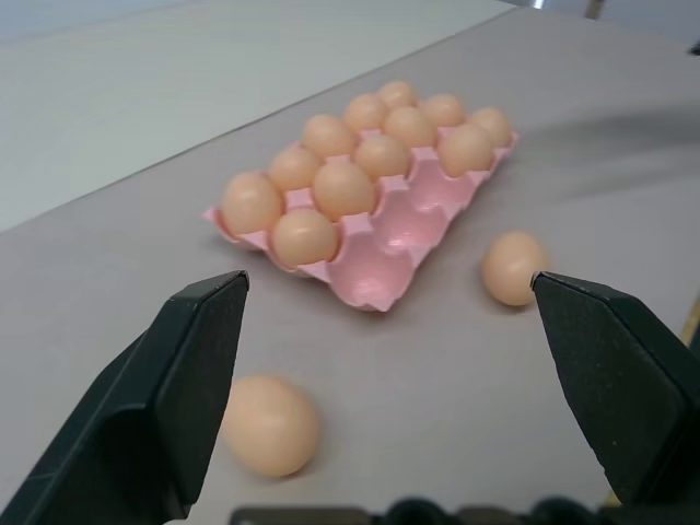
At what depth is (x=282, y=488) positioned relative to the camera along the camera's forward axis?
18.5 cm

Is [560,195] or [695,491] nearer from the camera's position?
[695,491]

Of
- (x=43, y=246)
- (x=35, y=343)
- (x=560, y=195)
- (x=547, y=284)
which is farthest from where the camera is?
(x=560, y=195)

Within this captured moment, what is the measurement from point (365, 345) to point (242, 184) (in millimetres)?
124

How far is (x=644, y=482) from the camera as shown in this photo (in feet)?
0.215

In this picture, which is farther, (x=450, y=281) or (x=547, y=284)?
(x=450, y=281)

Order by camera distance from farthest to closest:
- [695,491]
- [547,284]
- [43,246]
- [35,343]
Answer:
[43,246] > [35,343] > [547,284] > [695,491]

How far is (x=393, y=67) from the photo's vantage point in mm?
503

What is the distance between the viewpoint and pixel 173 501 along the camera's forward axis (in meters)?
0.067

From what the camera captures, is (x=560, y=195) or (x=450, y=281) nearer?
(x=450, y=281)

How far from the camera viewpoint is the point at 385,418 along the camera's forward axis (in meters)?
0.208

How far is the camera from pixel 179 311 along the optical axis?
2.88 inches

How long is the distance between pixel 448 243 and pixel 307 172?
4.22 inches

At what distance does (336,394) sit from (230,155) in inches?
9.19

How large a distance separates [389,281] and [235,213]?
0.334 ft

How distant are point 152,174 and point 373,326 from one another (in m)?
0.224

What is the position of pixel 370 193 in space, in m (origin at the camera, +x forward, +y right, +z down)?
(0.275, 0.013, -0.046)

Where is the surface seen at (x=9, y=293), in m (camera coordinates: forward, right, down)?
(0.255, -0.205, 0.018)

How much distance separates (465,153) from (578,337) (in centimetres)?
24.6

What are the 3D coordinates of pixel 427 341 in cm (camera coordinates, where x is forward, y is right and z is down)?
(23.8, 4.3, 4.3)

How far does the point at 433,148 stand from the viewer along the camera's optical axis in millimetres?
327

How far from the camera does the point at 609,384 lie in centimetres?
7.4

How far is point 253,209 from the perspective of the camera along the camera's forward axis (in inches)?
10.27
